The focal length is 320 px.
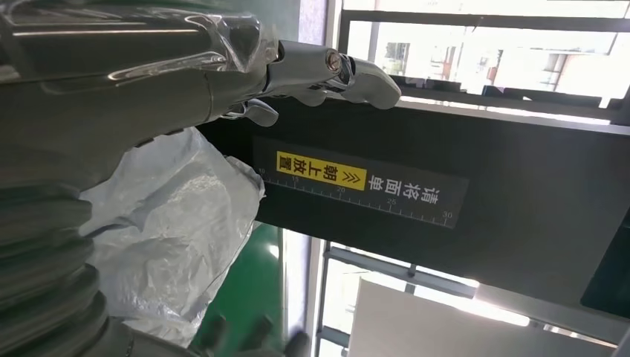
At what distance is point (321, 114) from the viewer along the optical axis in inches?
11.32

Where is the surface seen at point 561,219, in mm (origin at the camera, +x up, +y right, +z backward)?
(-28, 183, -236)

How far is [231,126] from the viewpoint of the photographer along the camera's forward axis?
0.33m

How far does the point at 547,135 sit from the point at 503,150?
0.03 metres

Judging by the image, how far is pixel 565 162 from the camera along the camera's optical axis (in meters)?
0.22

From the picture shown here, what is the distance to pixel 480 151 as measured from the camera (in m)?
0.24

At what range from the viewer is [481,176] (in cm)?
24.9

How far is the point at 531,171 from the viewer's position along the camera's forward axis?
0.767ft

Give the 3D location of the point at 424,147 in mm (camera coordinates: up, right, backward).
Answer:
(27, 88, -259)

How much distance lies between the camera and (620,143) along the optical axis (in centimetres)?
21.0

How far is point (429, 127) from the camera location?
253 mm

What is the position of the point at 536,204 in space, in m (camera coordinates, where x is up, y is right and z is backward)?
(-0.017, 0.166, -0.240)

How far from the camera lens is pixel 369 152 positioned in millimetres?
279
